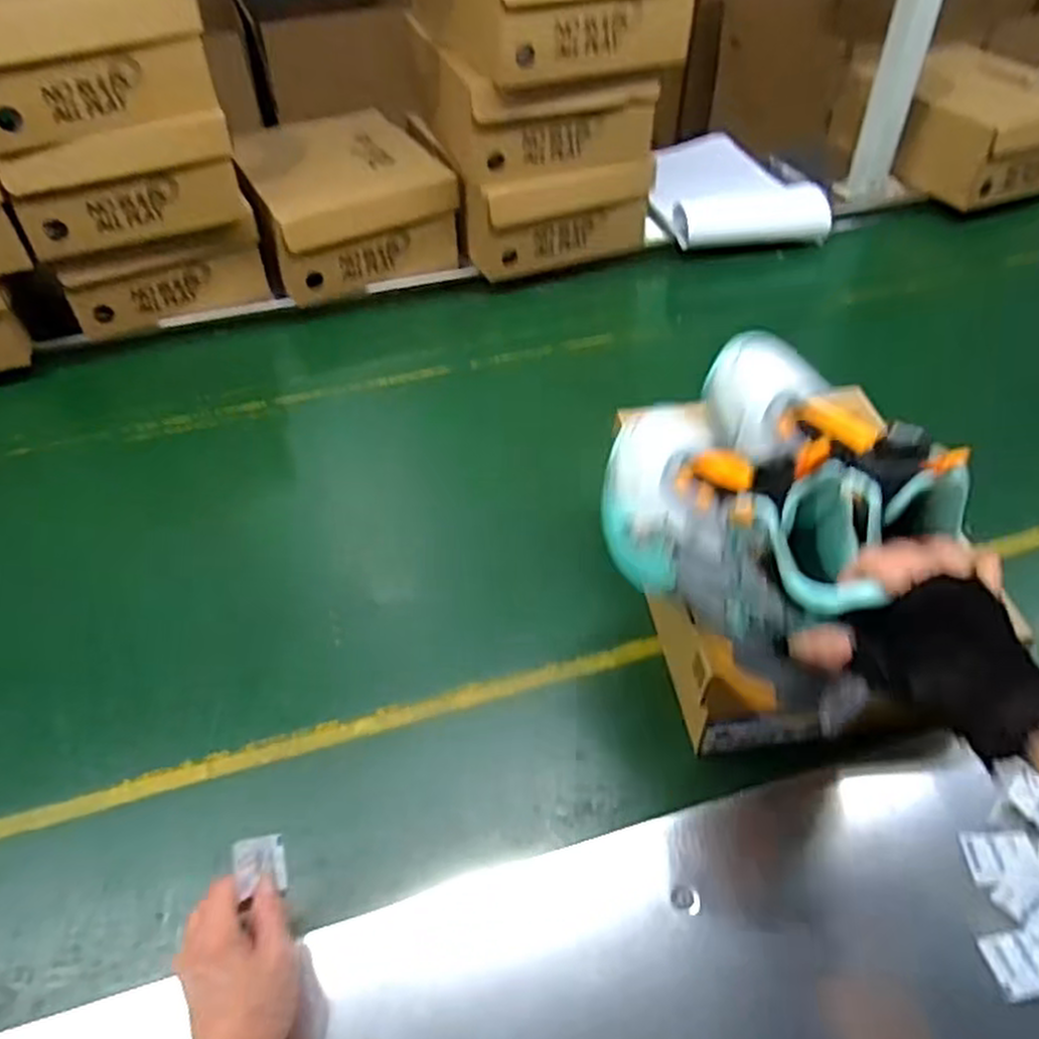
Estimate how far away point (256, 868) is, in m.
0.509
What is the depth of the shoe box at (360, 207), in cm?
112.9
